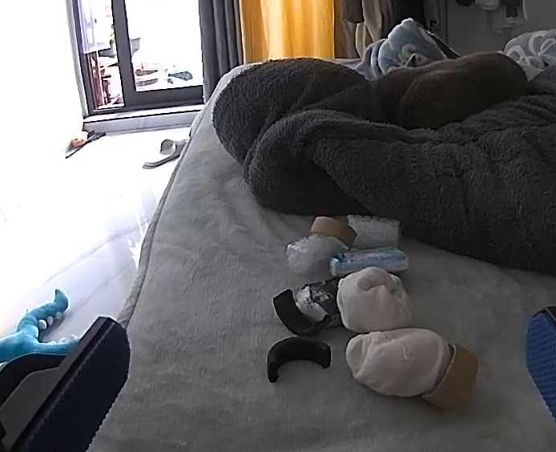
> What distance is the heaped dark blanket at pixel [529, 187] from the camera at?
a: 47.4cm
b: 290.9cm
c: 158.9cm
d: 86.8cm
a
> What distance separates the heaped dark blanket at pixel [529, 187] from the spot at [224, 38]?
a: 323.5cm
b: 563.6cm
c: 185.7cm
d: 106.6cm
c
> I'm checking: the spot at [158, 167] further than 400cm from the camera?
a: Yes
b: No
b
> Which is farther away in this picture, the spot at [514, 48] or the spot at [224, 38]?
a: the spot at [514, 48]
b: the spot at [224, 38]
b
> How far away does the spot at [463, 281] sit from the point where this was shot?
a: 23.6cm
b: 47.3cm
b
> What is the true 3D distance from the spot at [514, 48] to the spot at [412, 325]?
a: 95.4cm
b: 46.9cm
a
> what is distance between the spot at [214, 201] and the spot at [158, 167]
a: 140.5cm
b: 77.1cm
a
